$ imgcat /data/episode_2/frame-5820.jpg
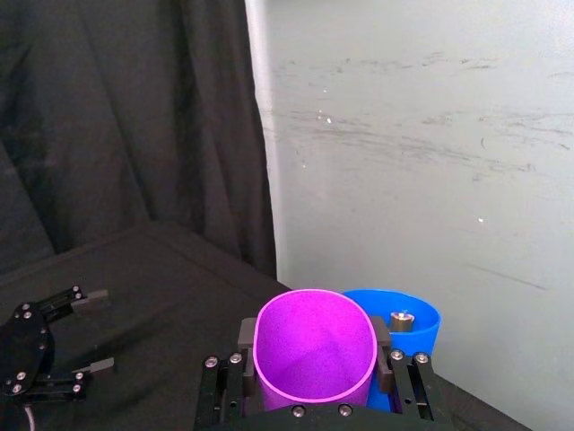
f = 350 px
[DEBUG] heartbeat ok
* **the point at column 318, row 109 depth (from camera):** 29.5 in
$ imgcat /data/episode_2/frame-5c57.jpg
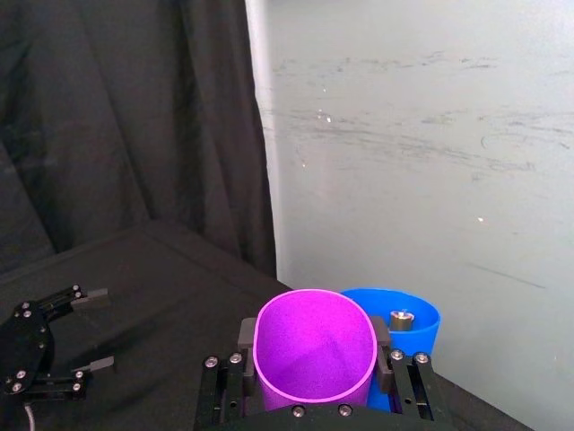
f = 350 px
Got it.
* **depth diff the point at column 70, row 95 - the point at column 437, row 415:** 20.6 in
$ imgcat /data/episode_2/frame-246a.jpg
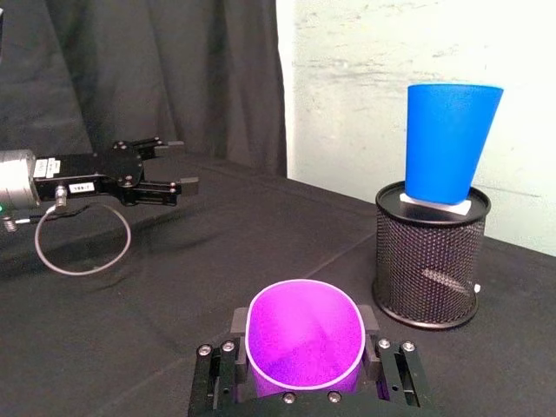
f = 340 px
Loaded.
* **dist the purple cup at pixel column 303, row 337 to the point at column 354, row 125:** 29.3 in
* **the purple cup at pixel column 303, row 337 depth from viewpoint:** 6.7 in
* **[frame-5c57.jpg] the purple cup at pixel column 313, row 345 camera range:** 6.7 in
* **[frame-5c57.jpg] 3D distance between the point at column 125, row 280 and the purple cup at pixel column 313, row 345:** 20.1 in
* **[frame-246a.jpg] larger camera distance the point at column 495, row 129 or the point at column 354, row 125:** the point at column 354, row 125
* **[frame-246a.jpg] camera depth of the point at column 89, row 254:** 16.5 in
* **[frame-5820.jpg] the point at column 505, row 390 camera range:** 26.0 in
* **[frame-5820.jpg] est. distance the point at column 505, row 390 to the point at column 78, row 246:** 35.1 in
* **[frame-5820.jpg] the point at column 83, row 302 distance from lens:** 13.6 in
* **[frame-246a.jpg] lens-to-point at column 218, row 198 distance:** 22.5 in
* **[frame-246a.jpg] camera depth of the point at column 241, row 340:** 5.7 in
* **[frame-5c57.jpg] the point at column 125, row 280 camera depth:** 23.3 in
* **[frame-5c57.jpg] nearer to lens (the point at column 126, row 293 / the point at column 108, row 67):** the point at column 126, row 293
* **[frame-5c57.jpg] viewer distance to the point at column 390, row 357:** 5.5 in
